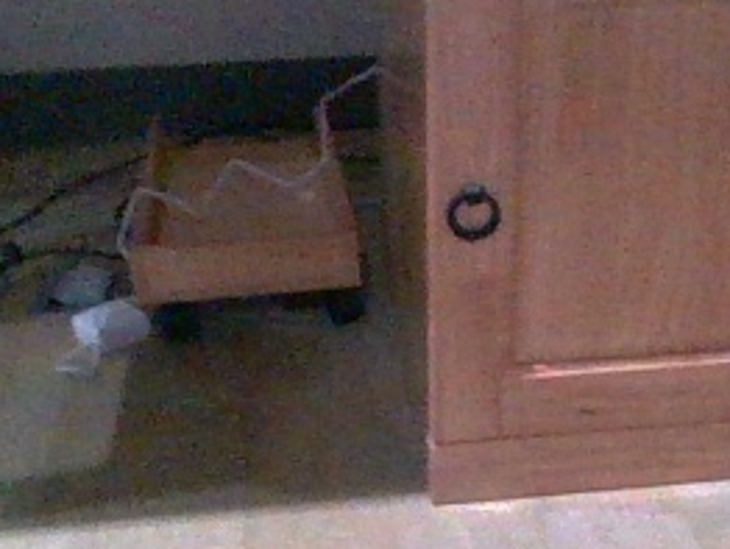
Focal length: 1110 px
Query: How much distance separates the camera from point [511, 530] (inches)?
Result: 37.3 in
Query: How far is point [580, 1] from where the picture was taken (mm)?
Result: 814 mm
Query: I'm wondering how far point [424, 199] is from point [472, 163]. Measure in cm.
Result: 5.2 cm
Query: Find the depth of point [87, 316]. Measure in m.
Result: 1.269 m
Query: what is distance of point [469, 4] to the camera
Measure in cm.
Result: 81.3 cm
